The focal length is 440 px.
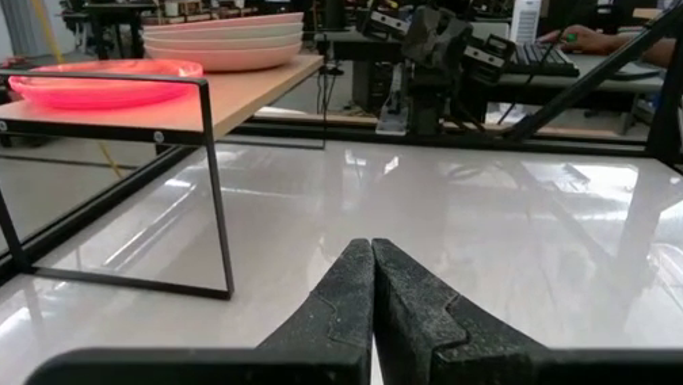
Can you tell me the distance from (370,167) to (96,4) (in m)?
3.50

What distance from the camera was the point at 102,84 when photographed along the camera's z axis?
1.066 ft

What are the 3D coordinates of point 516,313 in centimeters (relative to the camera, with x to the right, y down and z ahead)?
(13.7, 9.5, 34.6)

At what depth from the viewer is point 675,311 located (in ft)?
1.16

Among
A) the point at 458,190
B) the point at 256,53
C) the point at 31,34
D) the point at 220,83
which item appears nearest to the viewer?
the point at 220,83

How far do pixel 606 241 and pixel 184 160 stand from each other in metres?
0.55

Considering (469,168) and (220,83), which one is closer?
(220,83)

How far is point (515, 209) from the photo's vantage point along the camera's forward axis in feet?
1.69

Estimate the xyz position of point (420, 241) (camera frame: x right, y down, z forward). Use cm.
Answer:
(7.9, 5.0, 44.4)

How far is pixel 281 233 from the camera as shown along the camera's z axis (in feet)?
1.50

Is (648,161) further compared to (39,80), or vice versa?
(648,161)

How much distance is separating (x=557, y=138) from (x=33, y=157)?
338.2 centimetres

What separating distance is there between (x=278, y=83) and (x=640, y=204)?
0.45 meters

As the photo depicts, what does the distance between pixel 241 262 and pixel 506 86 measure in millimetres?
730

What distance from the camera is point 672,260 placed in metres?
0.42

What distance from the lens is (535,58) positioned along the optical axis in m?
0.94

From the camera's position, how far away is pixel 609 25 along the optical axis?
9.877 ft

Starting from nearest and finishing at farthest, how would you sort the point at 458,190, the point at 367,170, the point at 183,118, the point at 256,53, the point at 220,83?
1. the point at 183,118
2. the point at 220,83
3. the point at 256,53
4. the point at 458,190
5. the point at 367,170

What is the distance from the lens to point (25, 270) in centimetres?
38.1

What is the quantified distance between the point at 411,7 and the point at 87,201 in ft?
1.54

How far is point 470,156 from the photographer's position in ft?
2.24

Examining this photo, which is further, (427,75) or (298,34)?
(427,75)

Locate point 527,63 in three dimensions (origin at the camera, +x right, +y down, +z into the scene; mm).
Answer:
(383, -267, 907)
